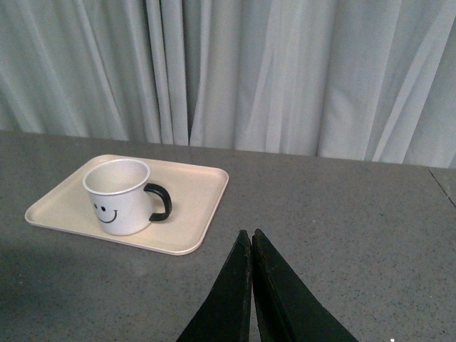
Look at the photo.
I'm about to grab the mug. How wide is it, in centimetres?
8.7 cm
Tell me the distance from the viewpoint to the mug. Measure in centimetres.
45.1 cm
